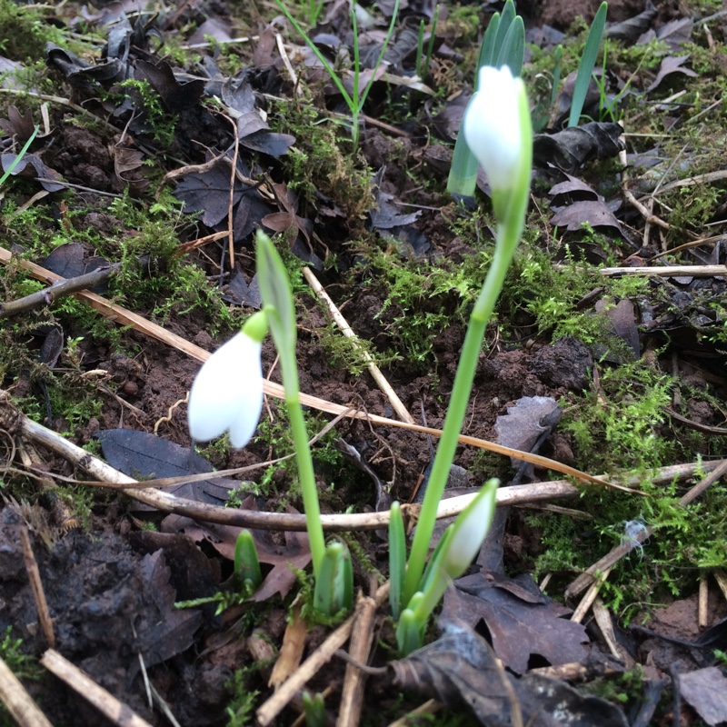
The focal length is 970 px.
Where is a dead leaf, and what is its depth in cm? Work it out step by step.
Position in the image: (517, 619)
Edge pixels: (450, 590), (584, 652)
Size in pixels = sqrt((584 - 450)^2 + (652 - 590)^2) = 148 px
Physical size ≈ 3.3 cm
Depth = focal length * physical size / size in pixels = 970 * 3.3 / 148 = 21.6 cm
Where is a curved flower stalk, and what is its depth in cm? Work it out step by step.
Position in the image: (511, 202)
Edge pixels: (405, 605), (518, 78)
Size in pixels = sqrt((518 - 405)^2 + (605 - 78)^2) = 539 px
Physical size ≈ 9.4 cm
Depth = focal length * physical size / size in pixels = 970 * 9.4 / 539 = 16.9 cm
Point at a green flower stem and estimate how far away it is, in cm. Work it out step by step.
Position in the image: (460, 404)
Edge pixels: (402, 604), (507, 226)
Size in pixels = sqrt((507 - 402)^2 + (604 - 226)^2) = 392 px
Physical size ≈ 7.4 cm
Depth = focal length * physical size / size in pixels = 970 * 7.4 / 392 = 18.3 cm
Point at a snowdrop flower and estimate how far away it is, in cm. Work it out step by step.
Position in the image: (502, 138)
Edge pixels: (492, 67), (512, 220)
Size in pixels = sqrt((512 - 492)^2 + (220 - 67)^2) = 154 px
Physical size ≈ 2.6 cm
Depth = focal length * physical size / size in pixels = 970 * 2.6 / 154 = 16.4 cm
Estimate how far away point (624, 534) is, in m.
0.240
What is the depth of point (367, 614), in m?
0.207
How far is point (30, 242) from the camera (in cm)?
29.7
